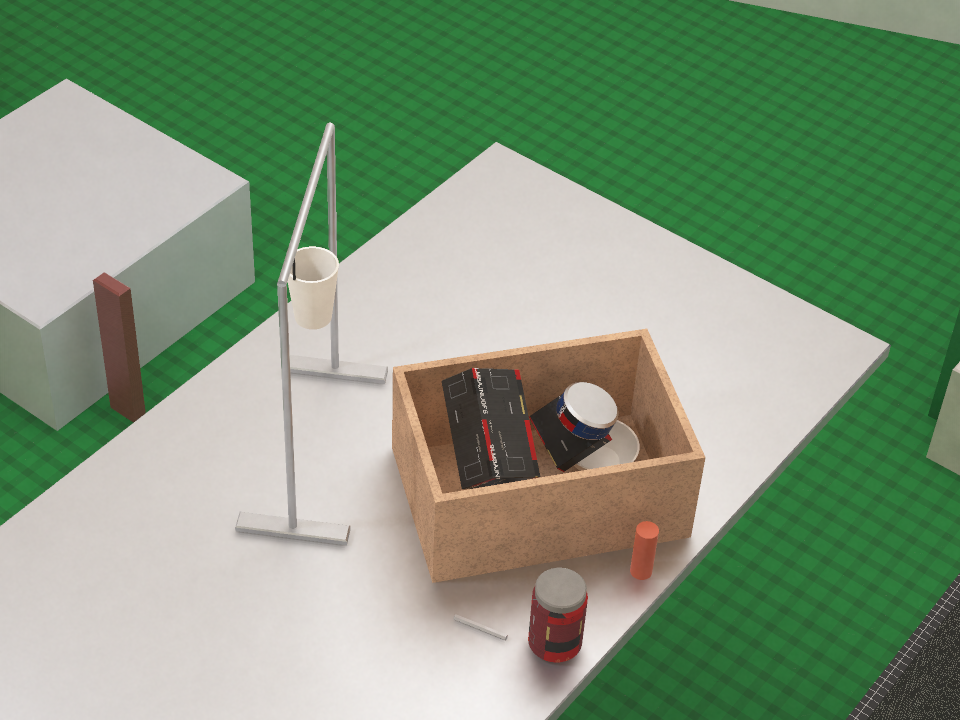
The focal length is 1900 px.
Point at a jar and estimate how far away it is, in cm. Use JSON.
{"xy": [558, 615], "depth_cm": 248.4}
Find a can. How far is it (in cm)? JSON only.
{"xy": [587, 411], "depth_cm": 268.3}
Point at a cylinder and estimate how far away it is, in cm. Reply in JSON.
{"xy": [644, 550], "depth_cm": 262.0}
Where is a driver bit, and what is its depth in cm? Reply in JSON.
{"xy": [480, 627], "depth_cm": 258.7}
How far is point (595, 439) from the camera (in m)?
2.695
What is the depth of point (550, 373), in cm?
277.8
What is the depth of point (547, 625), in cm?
250.1
